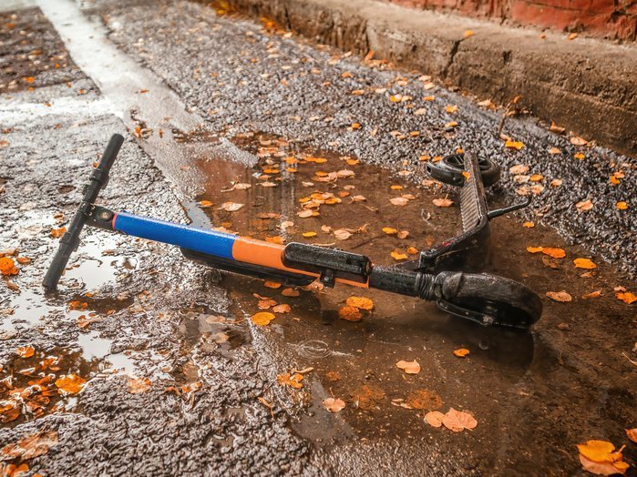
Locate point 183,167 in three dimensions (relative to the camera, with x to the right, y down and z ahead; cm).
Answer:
(-103, -54, 411)

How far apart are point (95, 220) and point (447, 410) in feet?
5.90

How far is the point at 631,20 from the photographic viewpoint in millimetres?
4234

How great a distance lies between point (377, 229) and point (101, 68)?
529cm

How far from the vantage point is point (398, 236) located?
318 cm

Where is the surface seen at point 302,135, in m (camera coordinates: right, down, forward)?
(-0.14, -0.88, 4.62)

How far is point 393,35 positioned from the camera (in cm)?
608

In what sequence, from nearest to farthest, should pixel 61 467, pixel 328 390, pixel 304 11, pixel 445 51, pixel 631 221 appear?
1. pixel 61 467
2. pixel 328 390
3. pixel 631 221
4. pixel 445 51
5. pixel 304 11

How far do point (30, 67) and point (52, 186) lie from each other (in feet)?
13.6

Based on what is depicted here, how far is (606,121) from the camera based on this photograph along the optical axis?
3.99 metres

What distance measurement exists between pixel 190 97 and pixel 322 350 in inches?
162

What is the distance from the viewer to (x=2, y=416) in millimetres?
1970

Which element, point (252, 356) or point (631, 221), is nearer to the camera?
point (252, 356)

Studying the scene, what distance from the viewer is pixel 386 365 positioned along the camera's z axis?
7.34ft

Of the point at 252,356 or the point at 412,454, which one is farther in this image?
the point at 252,356

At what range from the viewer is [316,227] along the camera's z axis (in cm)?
326

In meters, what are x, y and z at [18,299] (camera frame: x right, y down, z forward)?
(-1.50, 0.31, 2.65)

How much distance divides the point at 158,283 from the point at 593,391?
1.99 metres

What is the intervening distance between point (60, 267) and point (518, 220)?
259 cm

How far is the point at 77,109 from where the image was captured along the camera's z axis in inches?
214

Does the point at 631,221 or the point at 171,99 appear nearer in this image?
the point at 631,221

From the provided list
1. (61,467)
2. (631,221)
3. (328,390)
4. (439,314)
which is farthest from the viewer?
(631,221)

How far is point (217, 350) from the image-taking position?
2302 mm
